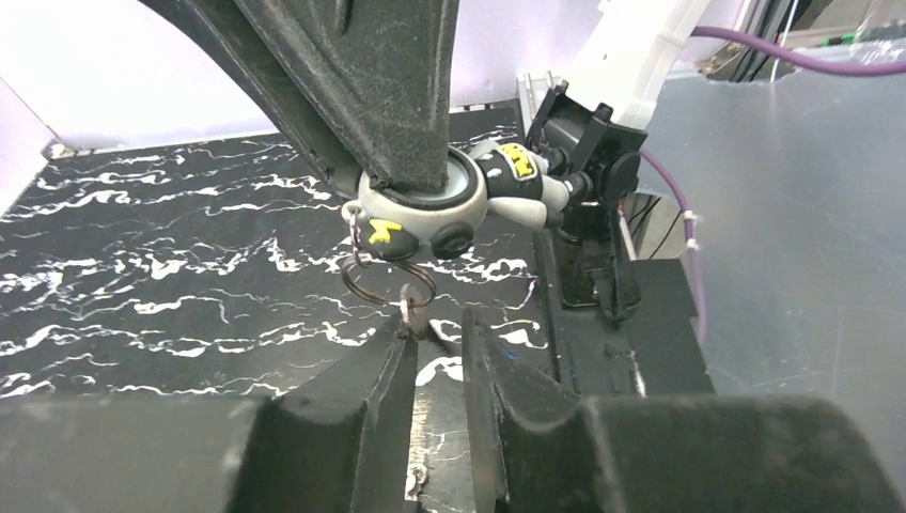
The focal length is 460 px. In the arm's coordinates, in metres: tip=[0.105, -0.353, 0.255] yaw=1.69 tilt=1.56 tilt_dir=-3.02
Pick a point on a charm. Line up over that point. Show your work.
Charm: pixel (427, 210)
Where the gripper would land: (437, 315)
Error right in the picture ≈ 0.006 m, ignoring height (the point only appears left of the landing spot because of the viewpoint)
Error up in the picture ≈ -0.017 m, ignoring height (the point only appears above the landing spot because of the viewpoint)
Picture right, in the arm's axes = (cos(yaw), sin(yaw)) = (cos(1.69), sin(1.69)) = (-0.119, 0.993)
Picture up, in the arm's axes = (-sin(yaw), cos(yaw)) = (-0.993, -0.119)
Move = error right * picture right + error up * picture up = 0.006 * (-0.119, 0.993) + (-0.017) * (-0.993, -0.119) = (0.016, 0.008) m
Goal = tip + move = (0.105, -0.353) + (0.016, 0.008) = (0.121, -0.345) m
Length of the move = sqrt(0.016^2 + 0.008^2) = 0.018 m
Lined up to begin with (within 0.02 m)? 0.018 < 0.02, so yes
